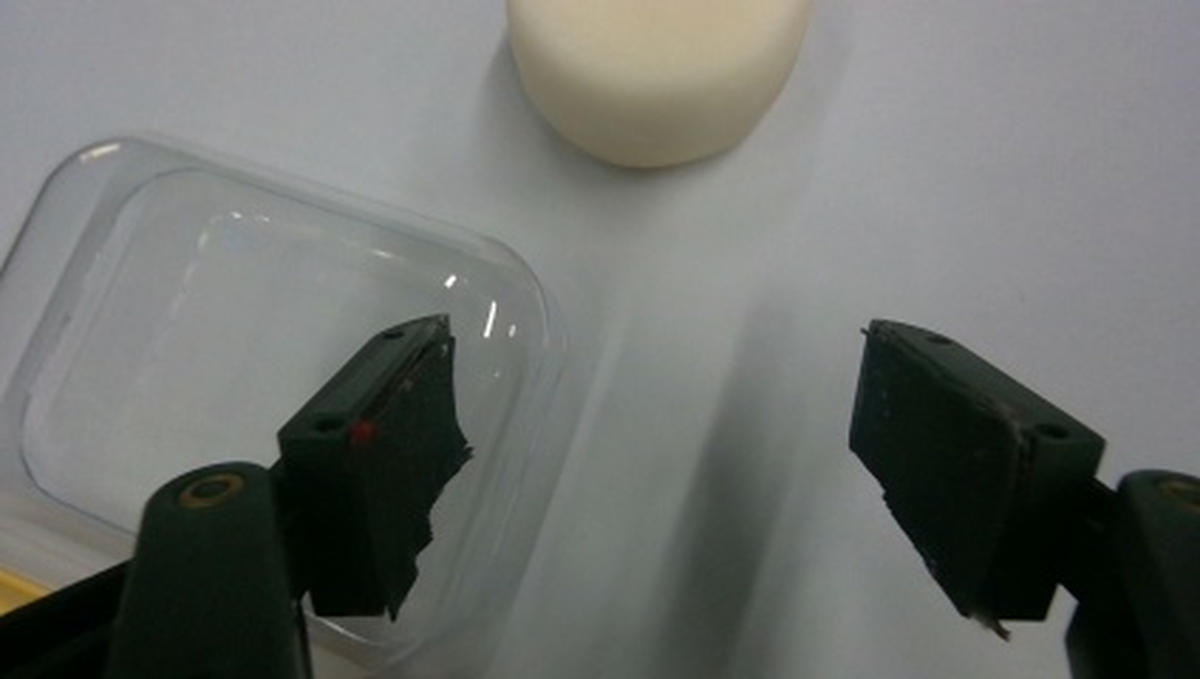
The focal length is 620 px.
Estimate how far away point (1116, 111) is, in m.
0.143
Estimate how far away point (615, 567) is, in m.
0.140
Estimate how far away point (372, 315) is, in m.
0.156
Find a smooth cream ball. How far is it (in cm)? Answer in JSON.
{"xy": [652, 74], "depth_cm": 11.7}
